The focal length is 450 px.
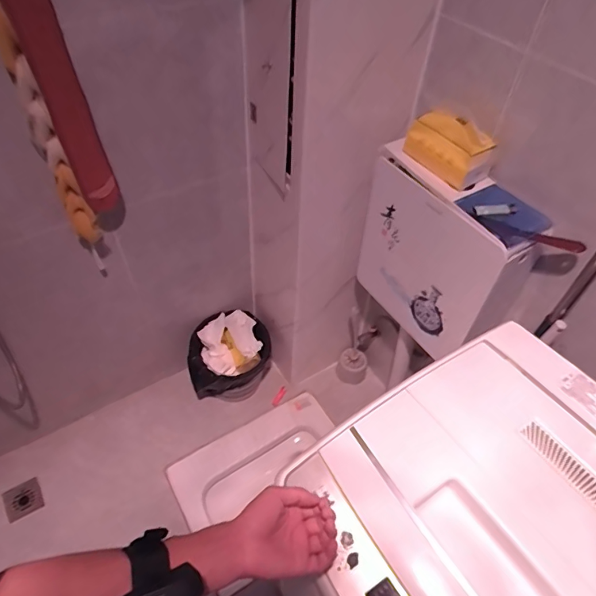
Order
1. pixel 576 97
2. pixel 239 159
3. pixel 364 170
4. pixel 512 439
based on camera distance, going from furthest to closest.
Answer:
pixel 239 159 > pixel 364 170 > pixel 576 97 > pixel 512 439

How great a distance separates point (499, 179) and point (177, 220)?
813 millimetres

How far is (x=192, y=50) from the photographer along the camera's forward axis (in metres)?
0.95

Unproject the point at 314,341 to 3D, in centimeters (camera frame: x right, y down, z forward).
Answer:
(6.0, 15.7, 163.9)

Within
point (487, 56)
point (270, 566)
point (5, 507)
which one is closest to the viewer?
point (270, 566)

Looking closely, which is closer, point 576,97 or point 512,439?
point 512,439

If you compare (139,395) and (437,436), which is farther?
(139,395)

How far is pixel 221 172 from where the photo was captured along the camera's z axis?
123.1 cm

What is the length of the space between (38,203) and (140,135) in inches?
10.66

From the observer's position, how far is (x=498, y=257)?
0.84 m

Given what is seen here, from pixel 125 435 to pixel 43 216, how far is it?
856mm

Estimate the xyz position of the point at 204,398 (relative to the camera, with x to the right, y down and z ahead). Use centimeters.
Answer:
(-34.1, 36.6, 164.6)

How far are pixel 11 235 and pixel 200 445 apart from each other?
892 mm

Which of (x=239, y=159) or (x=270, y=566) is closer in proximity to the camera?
(x=270, y=566)

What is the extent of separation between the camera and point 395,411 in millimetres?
679

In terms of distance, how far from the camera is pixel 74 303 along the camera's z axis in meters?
1.30

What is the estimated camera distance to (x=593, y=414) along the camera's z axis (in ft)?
2.22

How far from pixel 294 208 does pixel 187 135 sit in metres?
0.31

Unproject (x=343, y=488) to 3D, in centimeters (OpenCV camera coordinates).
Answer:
(6.5, 26.7, 63.2)

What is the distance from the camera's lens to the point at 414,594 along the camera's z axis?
547mm

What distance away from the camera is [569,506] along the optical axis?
595 millimetres

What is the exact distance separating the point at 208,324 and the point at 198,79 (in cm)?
81.4

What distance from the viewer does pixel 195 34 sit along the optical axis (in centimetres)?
93.3
